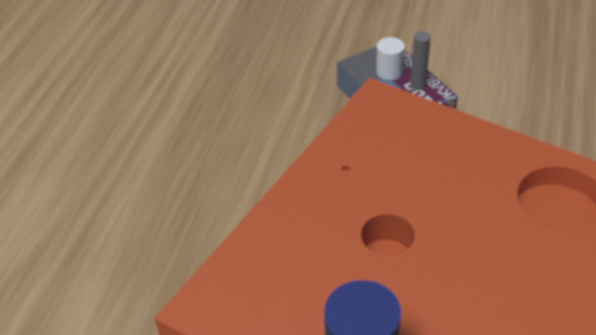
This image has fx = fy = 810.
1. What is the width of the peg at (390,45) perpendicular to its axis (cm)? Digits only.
1.8
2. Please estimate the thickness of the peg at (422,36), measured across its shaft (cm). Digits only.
1.0
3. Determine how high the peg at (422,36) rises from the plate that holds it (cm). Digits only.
3.9
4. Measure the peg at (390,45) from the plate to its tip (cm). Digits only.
2.1
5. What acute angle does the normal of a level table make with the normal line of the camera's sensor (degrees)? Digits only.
45
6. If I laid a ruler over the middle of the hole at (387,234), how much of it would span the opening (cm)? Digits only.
2.7
